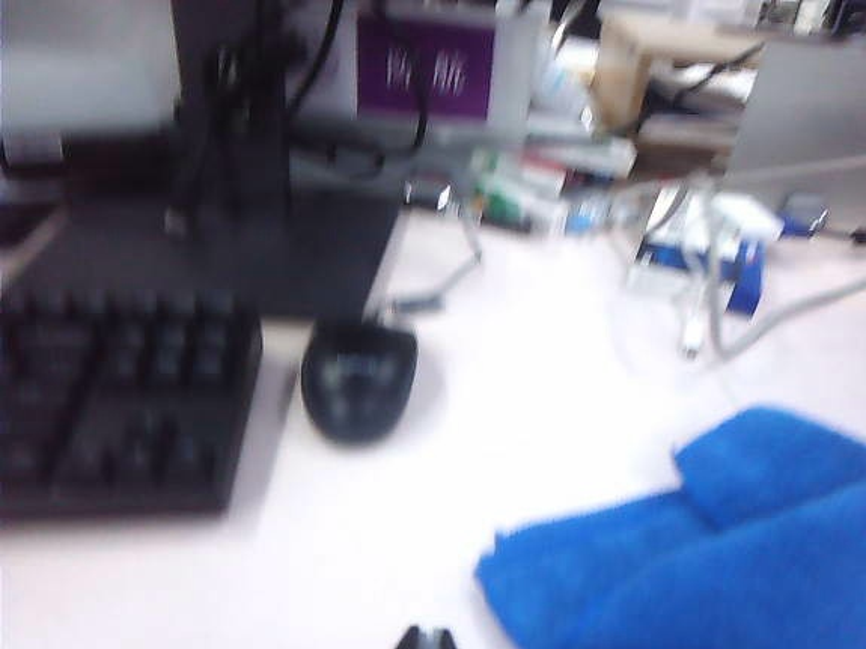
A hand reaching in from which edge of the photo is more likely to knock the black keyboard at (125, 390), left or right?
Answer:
left
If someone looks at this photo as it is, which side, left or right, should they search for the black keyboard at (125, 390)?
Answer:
left
